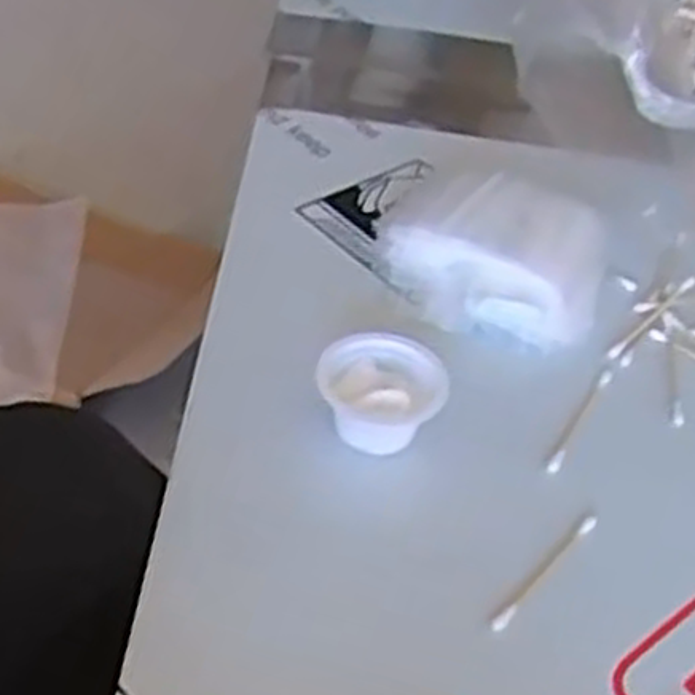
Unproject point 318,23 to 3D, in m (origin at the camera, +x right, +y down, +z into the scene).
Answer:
(-0.019, -0.215, 0.779)

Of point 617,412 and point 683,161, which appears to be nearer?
point 617,412

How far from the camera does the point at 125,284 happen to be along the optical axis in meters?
1.30

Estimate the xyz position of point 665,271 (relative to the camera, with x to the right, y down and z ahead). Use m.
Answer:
(0.162, -0.038, 0.586)

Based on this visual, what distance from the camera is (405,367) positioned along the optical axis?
19.23 inches

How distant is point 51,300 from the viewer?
3.407 ft

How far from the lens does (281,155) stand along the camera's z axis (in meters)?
0.65

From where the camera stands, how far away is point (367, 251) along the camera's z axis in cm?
57.9

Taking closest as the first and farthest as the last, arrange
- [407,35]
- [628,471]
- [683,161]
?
1. [628,471]
2. [683,161]
3. [407,35]

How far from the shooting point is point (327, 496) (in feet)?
1.60

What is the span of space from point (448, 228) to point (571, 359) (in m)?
0.08

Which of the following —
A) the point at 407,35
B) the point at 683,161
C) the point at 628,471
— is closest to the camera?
the point at 628,471

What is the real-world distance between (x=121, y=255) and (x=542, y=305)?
83.4 centimetres

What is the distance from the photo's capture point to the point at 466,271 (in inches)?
21.68

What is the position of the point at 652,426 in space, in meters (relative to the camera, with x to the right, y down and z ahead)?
(0.136, 0.035, 0.512)

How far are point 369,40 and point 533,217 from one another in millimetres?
264

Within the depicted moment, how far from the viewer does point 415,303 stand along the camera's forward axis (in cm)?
55.6

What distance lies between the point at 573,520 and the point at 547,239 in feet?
0.48

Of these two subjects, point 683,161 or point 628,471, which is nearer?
point 628,471

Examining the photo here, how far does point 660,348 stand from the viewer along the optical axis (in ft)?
1.81

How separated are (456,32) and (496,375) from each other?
32.2 centimetres

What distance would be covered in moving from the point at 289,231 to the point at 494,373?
142mm
